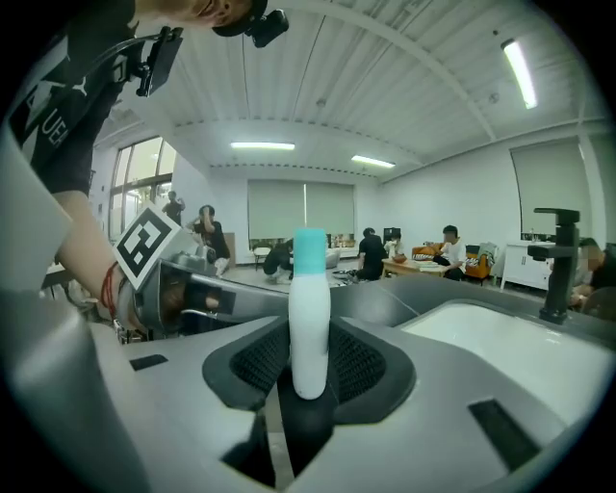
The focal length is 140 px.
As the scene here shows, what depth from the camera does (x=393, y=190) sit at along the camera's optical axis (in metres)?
4.220

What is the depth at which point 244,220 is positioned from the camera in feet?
12.946

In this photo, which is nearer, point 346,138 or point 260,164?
point 346,138

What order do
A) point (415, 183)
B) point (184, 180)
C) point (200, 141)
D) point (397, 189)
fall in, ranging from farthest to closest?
point (397, 189) > point (415, 183) > point (184, 180) > point (200, 141)

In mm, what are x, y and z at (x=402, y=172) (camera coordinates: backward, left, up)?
(-3613, -2768, 2188)

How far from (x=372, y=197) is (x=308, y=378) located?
5.498 meters

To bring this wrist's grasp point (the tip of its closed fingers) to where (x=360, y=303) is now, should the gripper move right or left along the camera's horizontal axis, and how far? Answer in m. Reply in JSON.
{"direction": "right", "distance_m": 0.104}

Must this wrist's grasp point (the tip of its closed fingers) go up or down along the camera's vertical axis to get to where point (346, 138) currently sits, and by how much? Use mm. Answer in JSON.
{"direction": "up", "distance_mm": 2130}

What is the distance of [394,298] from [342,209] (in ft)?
15.451

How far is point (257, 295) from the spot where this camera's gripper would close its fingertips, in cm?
4.3

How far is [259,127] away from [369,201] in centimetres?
404.3

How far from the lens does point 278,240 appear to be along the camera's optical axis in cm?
431.8

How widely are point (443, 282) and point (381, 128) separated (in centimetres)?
312.1

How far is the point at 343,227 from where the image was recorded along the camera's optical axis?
15.652 feet

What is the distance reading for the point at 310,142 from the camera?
2792mm

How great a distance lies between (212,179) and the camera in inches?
138.15

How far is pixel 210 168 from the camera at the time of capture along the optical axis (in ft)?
11.245

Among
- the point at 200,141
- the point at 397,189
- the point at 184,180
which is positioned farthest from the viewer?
the point at 397,189

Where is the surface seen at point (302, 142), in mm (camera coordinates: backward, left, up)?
(-2735, 150, 2252)

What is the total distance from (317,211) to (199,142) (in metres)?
3.574

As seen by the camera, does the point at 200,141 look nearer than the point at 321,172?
Yes

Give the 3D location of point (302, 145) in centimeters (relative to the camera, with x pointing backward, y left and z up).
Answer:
(-289.0, 15.7, 226.7)

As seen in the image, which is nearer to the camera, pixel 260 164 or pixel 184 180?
pixel 184 180

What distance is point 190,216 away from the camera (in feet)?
10.404

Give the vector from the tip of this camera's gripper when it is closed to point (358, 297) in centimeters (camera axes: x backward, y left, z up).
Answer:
(-18.1, -11.0, -5.4)

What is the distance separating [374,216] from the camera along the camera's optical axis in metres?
4.856

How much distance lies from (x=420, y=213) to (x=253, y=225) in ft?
15.615
